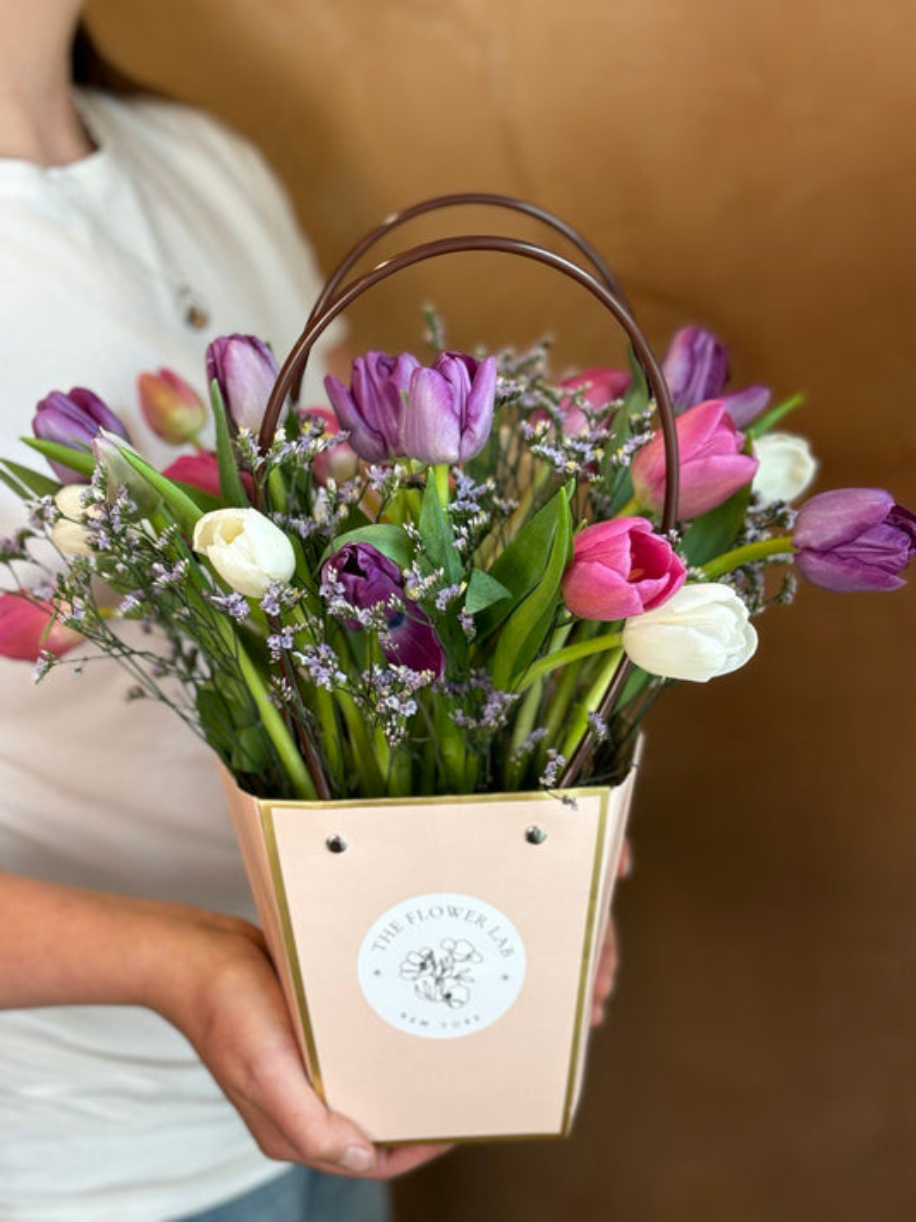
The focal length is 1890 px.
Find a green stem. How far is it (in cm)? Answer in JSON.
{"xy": [270, 717], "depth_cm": 75.3}
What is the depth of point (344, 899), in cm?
76.5
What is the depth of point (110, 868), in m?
0.973
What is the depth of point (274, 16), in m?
1.190
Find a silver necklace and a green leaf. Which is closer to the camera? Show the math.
Silver necklace: at (153, 227), depth ≈ 105.0 cm
Green leaf: at (535, 604), depth ≈ 70.4 cm
Depths: 70.4 < 105.0
Answer: green leaf
